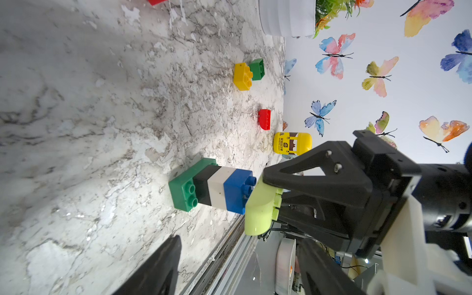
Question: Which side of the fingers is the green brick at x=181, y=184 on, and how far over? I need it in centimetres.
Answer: left by 5.7

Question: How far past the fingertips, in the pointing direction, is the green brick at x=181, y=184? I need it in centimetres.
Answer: 7.1

